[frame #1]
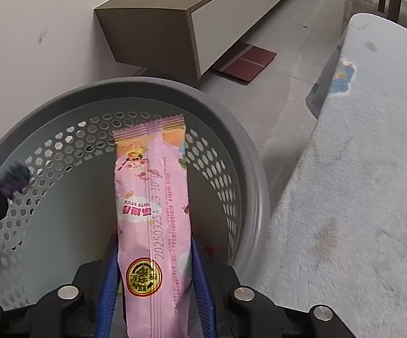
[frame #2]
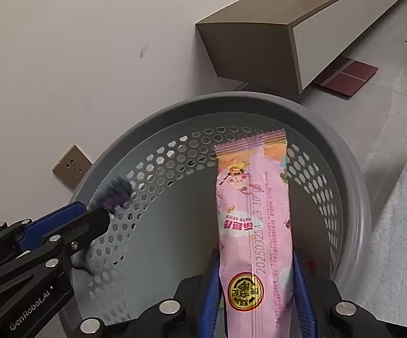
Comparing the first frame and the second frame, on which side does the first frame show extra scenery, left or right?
Right
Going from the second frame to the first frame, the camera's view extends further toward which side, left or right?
Right
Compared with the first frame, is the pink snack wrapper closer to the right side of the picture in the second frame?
Yes
